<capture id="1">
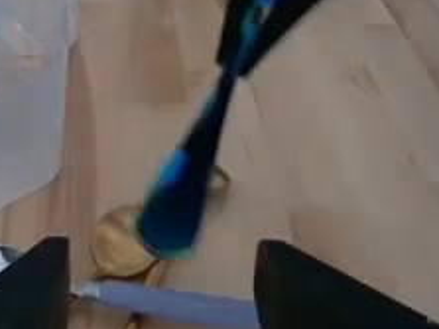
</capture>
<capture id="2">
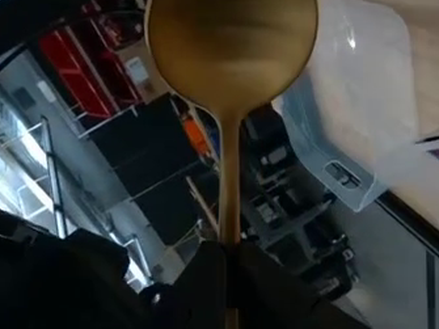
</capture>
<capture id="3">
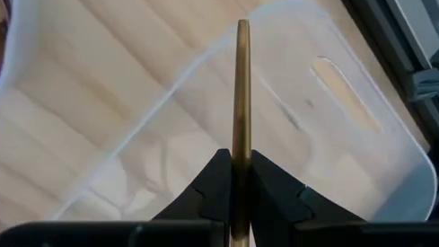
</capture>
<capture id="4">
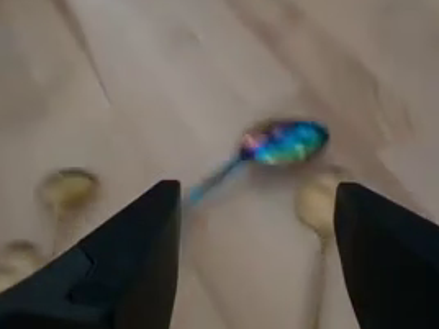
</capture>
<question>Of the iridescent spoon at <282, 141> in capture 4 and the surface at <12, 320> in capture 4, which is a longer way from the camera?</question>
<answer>The iridescent spoon at <282, 141> in capture 4.</answer>
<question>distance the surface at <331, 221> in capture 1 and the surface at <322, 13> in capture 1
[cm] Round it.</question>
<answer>25 centimetres.</answer>
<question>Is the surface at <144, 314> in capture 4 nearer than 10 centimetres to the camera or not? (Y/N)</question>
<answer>Y.</answer>
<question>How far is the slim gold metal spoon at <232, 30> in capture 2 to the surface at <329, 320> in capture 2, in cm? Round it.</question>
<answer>8 centimetres.</answer>
